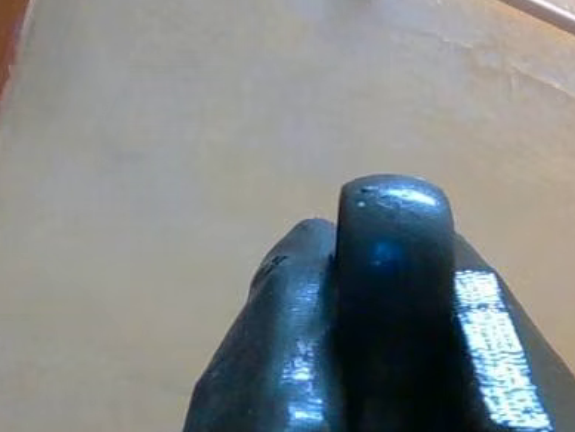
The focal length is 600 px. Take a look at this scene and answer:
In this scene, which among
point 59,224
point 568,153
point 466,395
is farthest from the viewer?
point 568,153

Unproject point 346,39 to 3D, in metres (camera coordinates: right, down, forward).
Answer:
(0.058, -0.170, 0.575)

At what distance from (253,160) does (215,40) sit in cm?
11.5

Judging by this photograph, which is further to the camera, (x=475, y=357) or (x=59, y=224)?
(x=59, y=224)

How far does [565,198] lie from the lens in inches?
24.80

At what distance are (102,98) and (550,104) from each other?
0.450 meters

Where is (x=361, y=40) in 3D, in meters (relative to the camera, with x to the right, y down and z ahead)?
(0.073, -0.169, 0.577)

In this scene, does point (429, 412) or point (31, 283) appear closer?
point (429, 412)

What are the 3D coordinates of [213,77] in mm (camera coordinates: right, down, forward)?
(-67, -127, 555)

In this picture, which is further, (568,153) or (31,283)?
(568,153)

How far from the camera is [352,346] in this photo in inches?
2.71

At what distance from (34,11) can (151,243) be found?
0.736ft

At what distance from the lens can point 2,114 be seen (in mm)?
528

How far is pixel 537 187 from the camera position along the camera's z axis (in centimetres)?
62.2

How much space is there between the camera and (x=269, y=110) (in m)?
0.564

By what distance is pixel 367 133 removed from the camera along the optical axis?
0.583 meters

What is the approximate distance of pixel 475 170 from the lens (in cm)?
60.7

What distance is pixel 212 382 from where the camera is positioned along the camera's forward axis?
6.5 centimetres

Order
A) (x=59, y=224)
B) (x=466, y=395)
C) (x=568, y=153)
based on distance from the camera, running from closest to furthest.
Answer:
(x=466, y=395) → (x=59, y=224) → (x=568, y=153)

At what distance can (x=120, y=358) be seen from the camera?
558 mm

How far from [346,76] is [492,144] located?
6.68 inches

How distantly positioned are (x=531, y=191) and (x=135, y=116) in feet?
1.333

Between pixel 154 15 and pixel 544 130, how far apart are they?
1.342ft
